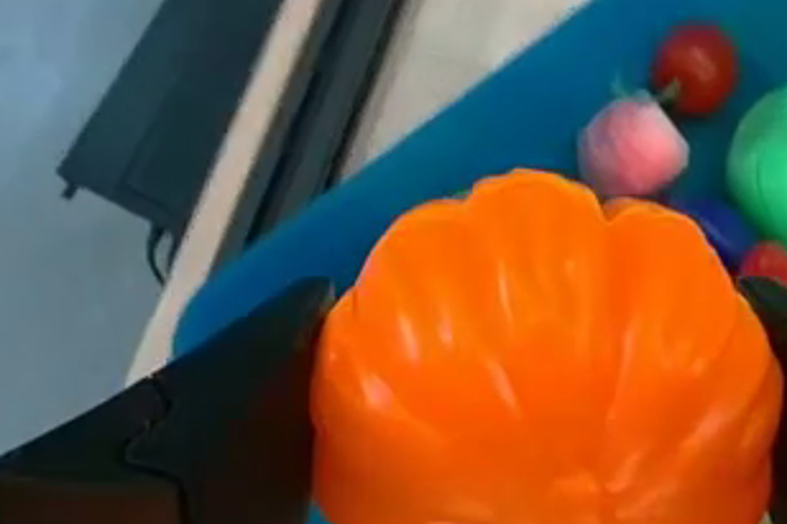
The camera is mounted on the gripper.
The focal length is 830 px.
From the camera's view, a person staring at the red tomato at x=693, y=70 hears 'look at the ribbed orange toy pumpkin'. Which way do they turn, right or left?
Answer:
left
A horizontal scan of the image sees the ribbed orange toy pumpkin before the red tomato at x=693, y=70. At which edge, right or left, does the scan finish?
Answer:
right
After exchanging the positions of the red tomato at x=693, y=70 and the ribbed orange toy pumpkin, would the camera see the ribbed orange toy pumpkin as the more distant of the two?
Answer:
yes
